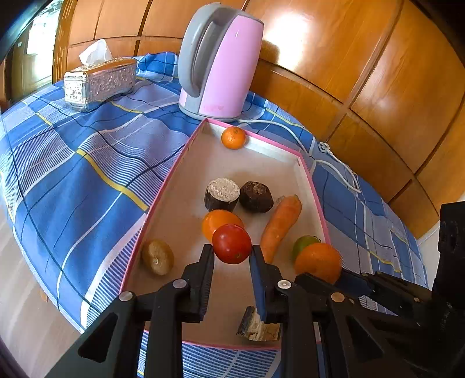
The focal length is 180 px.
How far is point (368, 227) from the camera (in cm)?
31.2
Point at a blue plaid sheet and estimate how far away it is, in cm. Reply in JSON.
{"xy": [83, 179], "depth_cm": 15.0}
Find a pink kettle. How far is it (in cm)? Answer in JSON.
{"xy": [214, 51], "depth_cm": 21.7}
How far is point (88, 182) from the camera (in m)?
0.151
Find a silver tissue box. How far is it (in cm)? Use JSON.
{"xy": [107, 79], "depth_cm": 24.3}
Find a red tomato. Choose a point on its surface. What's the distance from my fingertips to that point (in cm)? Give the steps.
Where the fingertips would meet: pixel (230, 248), depth ≈ 13.1 cm
Red tomato: pixel (231, 242), depth ≈ 10.7 cm
Forward = object depth − fingertip depth = 10.7 − 13.1 = -2.4 cm
Right of the fingertips ≈ 0.1 cm
Down from the fingertips ≈ -1.1 cm
Distance = √(forward² + right² + down²) = √((-2.4)² + 0.1² + (-1.1)²) = 2.6 cm
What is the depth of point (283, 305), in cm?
6.7
